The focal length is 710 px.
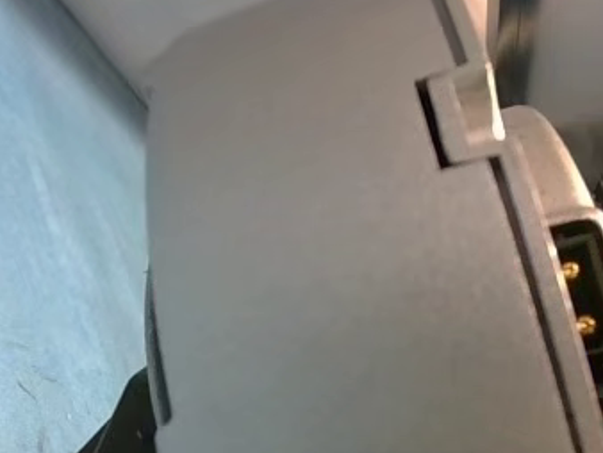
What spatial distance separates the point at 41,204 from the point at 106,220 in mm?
79

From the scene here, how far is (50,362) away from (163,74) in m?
0.229

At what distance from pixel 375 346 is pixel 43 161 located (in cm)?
35.6

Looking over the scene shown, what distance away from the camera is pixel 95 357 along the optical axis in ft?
1.050

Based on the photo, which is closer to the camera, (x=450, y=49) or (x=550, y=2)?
(x=450, y=49)

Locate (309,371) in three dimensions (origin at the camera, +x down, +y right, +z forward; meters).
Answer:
(0.013, 0.001, 0.060)

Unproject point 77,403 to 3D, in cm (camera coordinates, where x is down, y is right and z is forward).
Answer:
(7.1, -8.9, 28.2)

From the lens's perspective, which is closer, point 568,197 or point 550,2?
point 568,197

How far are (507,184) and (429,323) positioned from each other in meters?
0.015

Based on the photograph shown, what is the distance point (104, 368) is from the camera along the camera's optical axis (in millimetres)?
322

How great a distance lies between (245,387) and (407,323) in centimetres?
1.5

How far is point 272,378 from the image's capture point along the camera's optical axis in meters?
0.061

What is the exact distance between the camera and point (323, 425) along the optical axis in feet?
0.195

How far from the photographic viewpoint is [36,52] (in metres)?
0.473

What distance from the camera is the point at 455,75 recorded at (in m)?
0.067

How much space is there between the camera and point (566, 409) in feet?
0.188

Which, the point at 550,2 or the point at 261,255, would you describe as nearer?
the point at 261,255

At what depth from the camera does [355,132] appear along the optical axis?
0.066 metres

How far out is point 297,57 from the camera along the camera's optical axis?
0.238 feet

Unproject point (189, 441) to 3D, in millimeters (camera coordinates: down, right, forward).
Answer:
(19, -10, 62)

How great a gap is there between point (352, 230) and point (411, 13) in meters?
0.024
